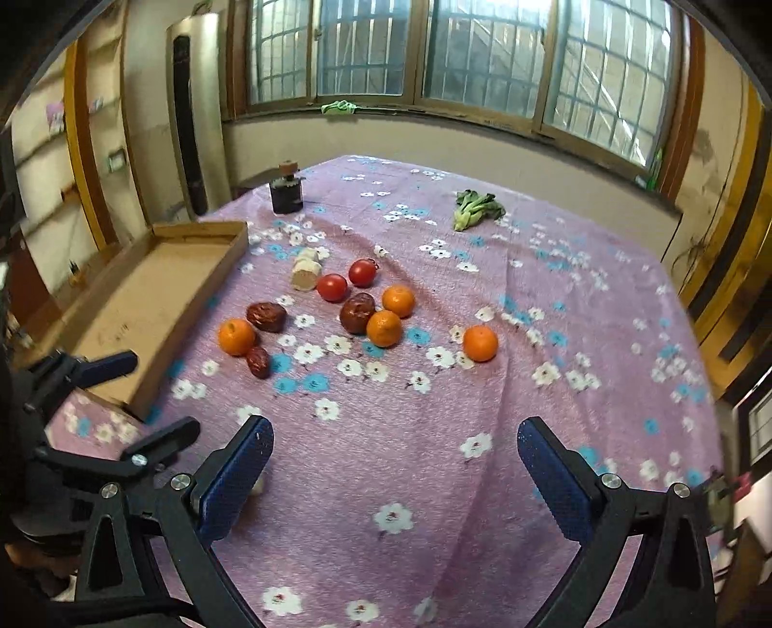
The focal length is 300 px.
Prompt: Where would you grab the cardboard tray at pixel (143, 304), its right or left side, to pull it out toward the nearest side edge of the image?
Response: left

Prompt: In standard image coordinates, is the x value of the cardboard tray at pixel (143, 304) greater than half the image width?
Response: no

